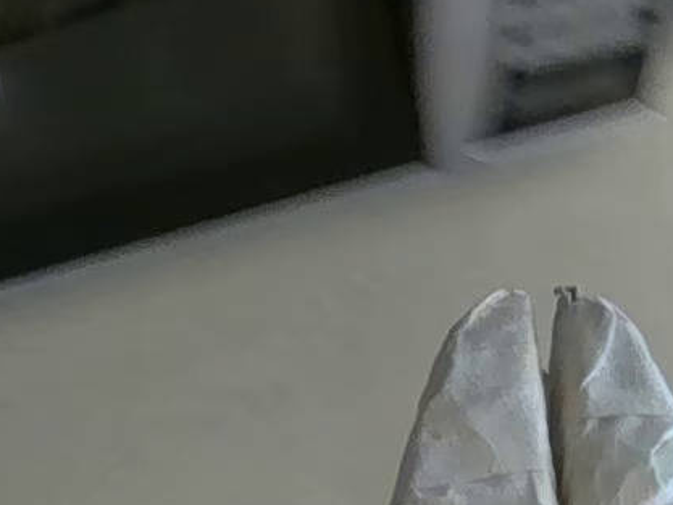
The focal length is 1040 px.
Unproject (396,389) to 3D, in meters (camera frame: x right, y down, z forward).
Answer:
(0.026, 0.060, 0.450)

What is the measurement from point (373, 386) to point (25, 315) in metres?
0.162

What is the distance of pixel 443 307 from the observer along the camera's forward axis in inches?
18.66

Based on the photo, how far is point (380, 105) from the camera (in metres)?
0.484

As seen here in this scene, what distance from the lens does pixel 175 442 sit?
1.454 feet

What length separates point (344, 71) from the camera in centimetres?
46.4

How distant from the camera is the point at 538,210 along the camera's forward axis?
50.5cm

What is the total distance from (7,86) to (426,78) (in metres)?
0.173

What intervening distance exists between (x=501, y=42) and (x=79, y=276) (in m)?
0.219

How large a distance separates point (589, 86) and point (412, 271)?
0.128 m

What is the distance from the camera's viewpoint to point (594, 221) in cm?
50.1

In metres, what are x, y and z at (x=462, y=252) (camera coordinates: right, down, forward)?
(0.060, 0.000, 0.492)

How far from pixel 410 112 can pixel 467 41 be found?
0.049 metres

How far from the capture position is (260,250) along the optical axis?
19.67 inches

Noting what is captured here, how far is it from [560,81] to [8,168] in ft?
0.824

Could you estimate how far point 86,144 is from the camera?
0.460 metres

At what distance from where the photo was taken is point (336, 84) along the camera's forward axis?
46.8cm

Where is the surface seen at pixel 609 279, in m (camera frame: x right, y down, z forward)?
(0.128, 0.013, 0.482)
